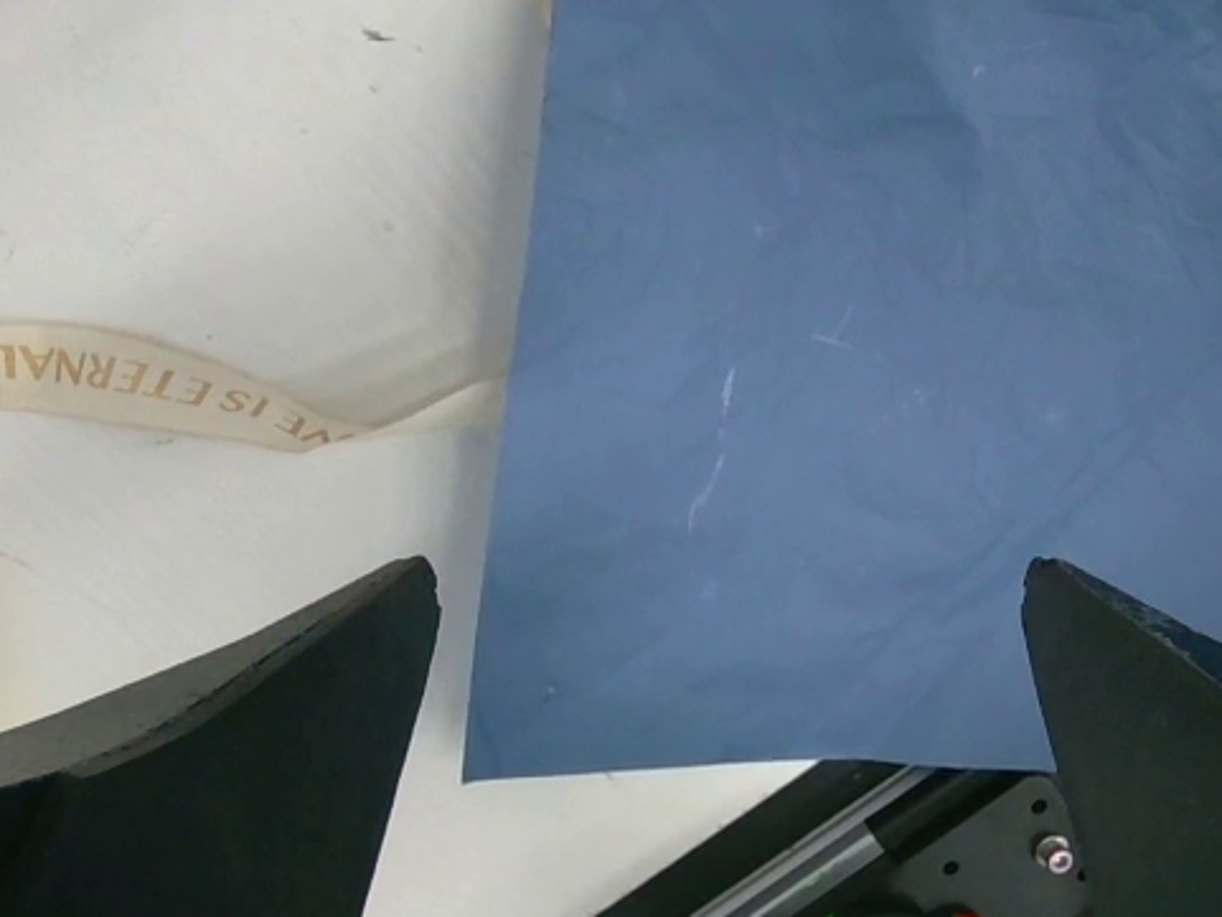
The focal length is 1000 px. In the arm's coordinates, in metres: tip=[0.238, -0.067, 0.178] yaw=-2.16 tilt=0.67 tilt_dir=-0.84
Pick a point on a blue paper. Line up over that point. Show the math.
Blue paper: pixel (1017, 199)
Spot straight below the gripper: (631, 405)
Error right in the image ≈ 0.120 m
Error up in the image ≈ 0.060 m
Image right, in the arm's axes = (cos(yaw), sin(yaw)) = (cos(-2.16), sin(-2.16)) = (-0.556, -0.831)
Image up, in the arm's axes = (-sin(yaw), cos(yaw)) = (0.831, -0.556)
Move = error right × image right + error up × image up = 0.120 × (-0.556, -0.831) + 0.060 × (0.831, -0.556) = (-0.017, -0.133) m
New position = tip + move = (0.238, -0.067) + (-0.017, -0.133) = (0.221, -0.200) m
Length of the move = √((-0.017)² + (-0.133)²) = 0.134 m
Lined up before the move (within 0.02 m)? 0.134 ≥ 0.02, so no
